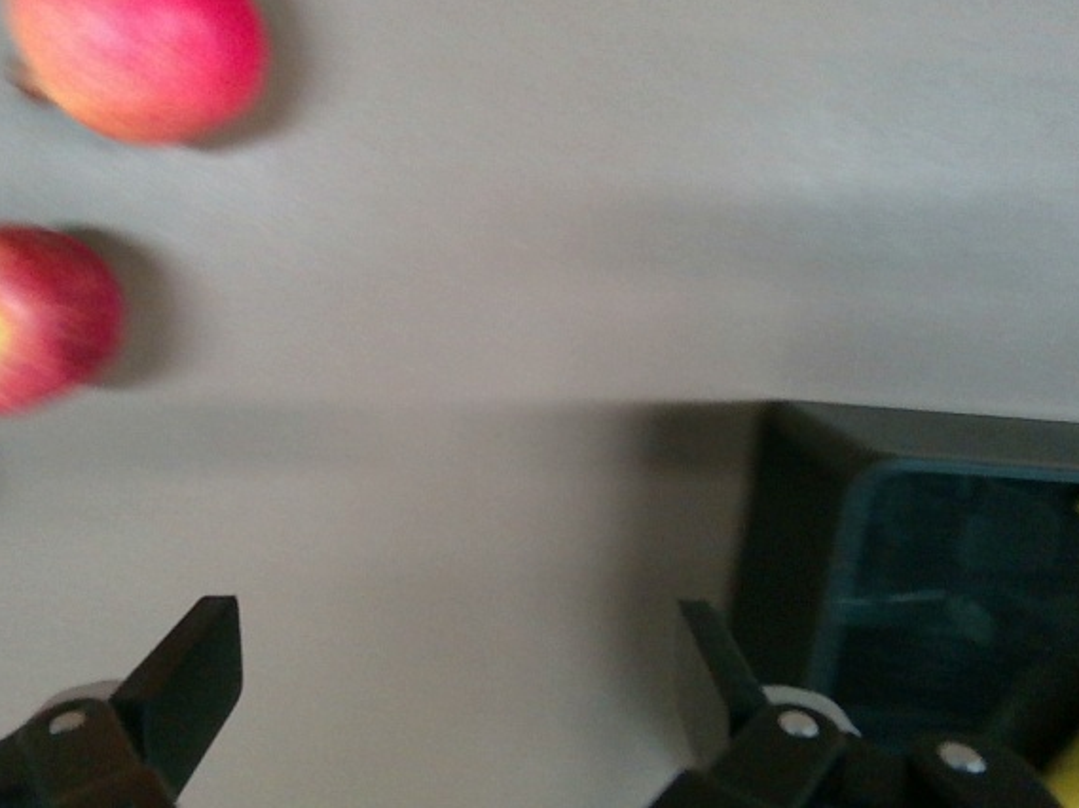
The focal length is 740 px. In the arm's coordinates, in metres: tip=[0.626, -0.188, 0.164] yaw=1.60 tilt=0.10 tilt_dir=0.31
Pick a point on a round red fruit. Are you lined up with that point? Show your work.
Round red fruit: at (139, 27)
Where the gripper would land: (469, 429)
Error right in the image ~ -0.098 m
Error up in the image ~ 0.154 m
Image right, in the arm's axes = (cos(yaw), sin(yaw)) = (cos(1.60), sin(1.60)) = (-0.029, 1.000)
Image up, in the arm's axes = (-sin(yaw), cos(yaw)) = (-1.000, -0.029)
Move = error right * image right + error up * image up = -0.098 * (-0.029, 1.000) + 0.154 * (-1.000, -0.029) = (-0.151, -0.102) m
Target = tip + move = (0.626, -0.188) + (-0.151, -0.102) = (0.475, -0.290) m
Length of the move = sqrt((-0.151)**2 + (-0.102)**2) = 0.182 m
Lined up (within 0.02 m)? 0.182 >= 0.02, so no
